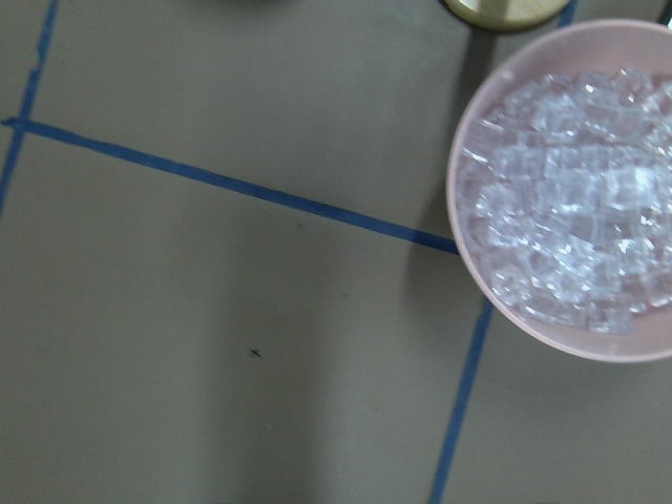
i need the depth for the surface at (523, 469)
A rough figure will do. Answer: I'd estimate 15 inches.
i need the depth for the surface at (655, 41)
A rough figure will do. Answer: It's 12 inches away.
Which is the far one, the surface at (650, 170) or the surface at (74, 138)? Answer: The surface at (74, 138) sits farther back.
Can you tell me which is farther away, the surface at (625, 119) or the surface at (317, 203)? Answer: The surface at (317, 203), by depth.
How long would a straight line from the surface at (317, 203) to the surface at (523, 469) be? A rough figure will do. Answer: Estimated: 10 inches.
